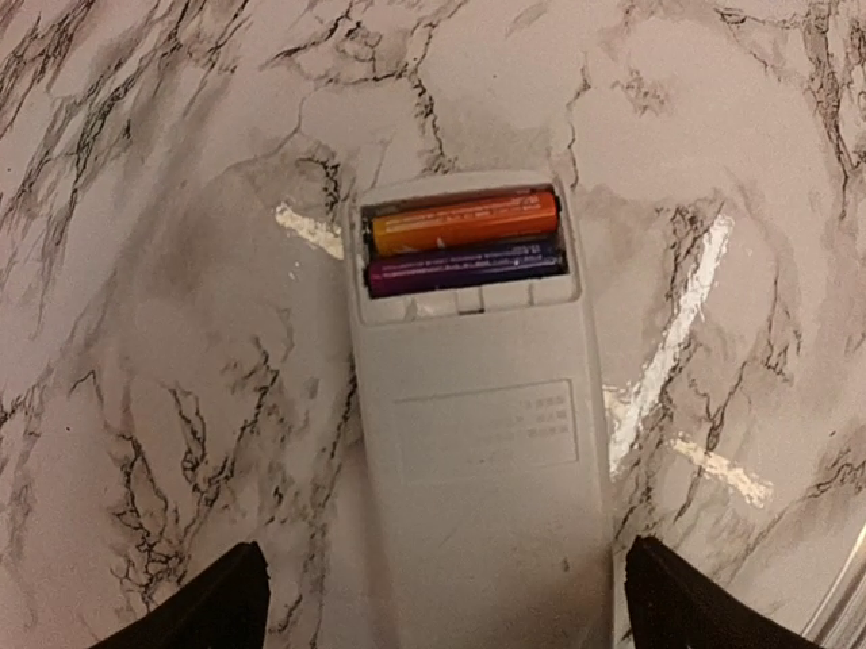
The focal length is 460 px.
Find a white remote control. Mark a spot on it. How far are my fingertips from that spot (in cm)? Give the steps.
Where the fingertips would meet: pixel (446, 572), depth ≈ 9.3 cm
White remote control: pixel (479, 379), depth ≈ 9.5 cm
Ahead = object depth - fingertip depth = 9.5 - 9.3 = 0.2 cm
Right of the fingertips ≈ 0.7 cm
Down from the fingertips ≈ -4.4 cm
Total distance = √(ahead² + right² + down²) = √(0.2² + 0.7² + (-4.4)²) = 4.5 cm
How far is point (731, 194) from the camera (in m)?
0.111
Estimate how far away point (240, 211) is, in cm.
11.8
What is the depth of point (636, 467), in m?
0.109
